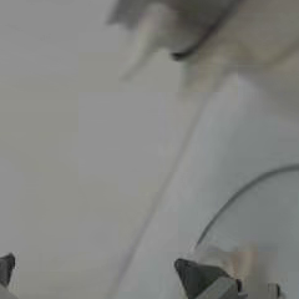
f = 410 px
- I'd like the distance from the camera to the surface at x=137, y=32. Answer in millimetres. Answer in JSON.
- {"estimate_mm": 311}
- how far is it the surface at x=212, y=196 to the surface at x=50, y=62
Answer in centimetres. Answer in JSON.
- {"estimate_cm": 34.3}
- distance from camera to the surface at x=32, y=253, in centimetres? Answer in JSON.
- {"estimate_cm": 69.9}
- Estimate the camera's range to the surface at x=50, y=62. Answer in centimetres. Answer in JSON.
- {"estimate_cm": 67.6}
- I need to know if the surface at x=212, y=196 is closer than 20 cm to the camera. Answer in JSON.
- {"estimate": false}
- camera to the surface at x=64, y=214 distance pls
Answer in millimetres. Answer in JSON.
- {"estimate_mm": 702}
